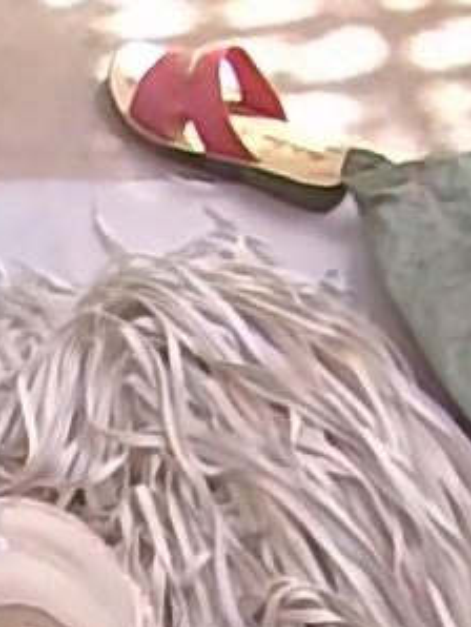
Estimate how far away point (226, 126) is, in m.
1.044
